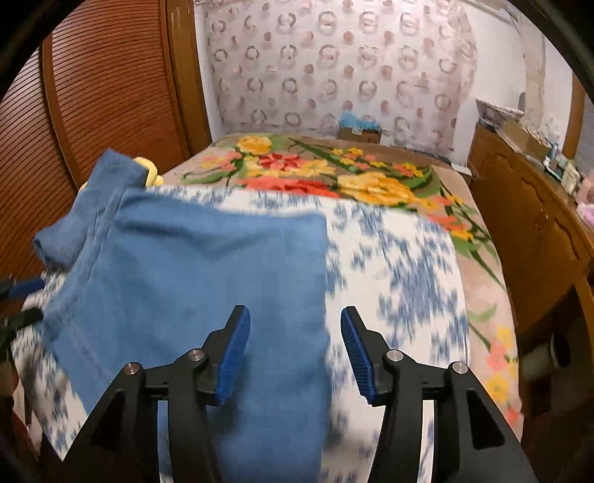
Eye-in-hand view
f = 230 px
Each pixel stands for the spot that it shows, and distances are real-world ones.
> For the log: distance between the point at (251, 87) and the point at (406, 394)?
They're about 237.9 cm apart.
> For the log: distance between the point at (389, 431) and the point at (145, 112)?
They're about 155.7 cm apart.
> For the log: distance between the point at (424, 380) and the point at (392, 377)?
They're about 1.4 cm apart.
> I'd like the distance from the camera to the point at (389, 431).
The camera is 4.6 cm from the point at (389, 431).
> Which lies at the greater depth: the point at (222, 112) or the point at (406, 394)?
The point at (222, 112) is the farther one.
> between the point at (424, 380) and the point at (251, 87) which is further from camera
I think the point at (251, 87).
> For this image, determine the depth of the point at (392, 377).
Estimated at 7.0 cm.
